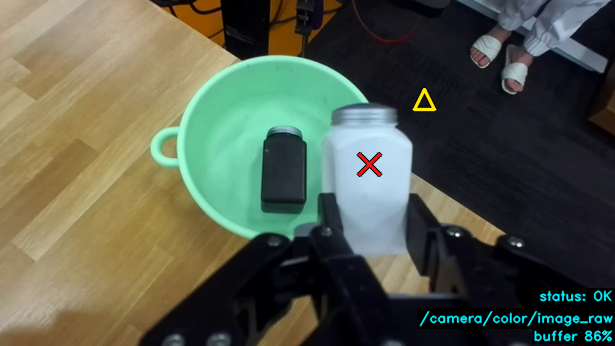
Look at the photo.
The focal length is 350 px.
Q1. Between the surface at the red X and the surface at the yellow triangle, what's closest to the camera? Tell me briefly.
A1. Looks like the surface at the red X.

